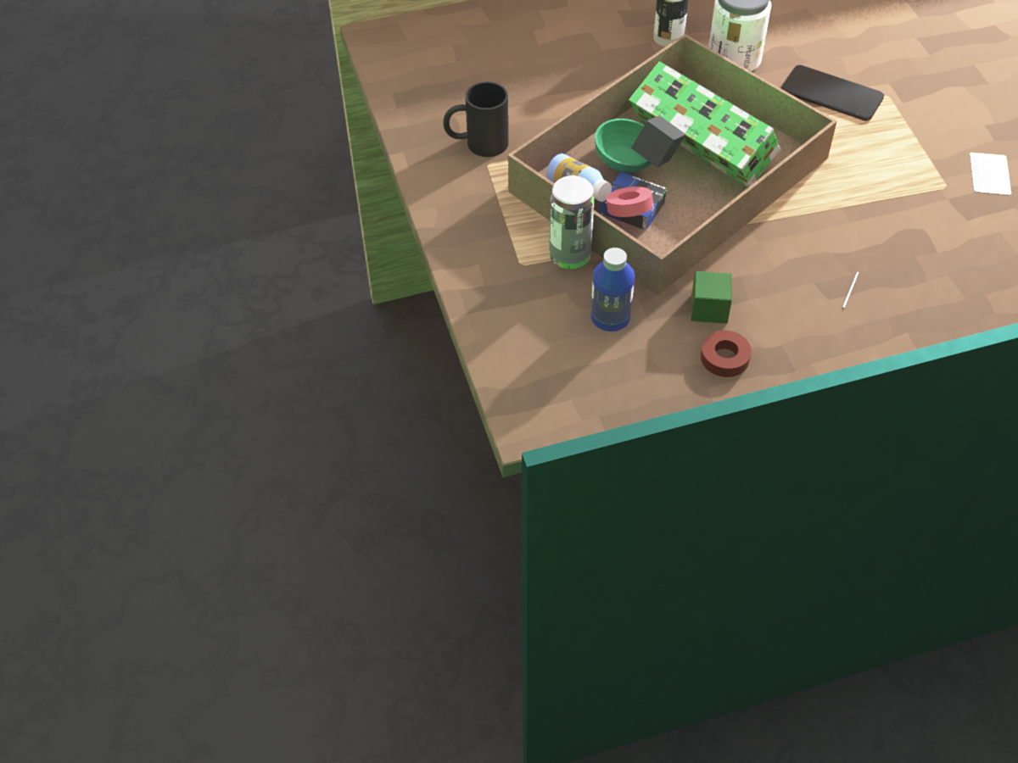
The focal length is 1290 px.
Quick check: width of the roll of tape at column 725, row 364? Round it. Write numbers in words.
Seven centimetres

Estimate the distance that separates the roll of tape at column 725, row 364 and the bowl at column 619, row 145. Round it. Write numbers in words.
Forty-four centimetres

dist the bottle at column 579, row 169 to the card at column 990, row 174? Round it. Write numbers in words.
Sixty-four centimetres

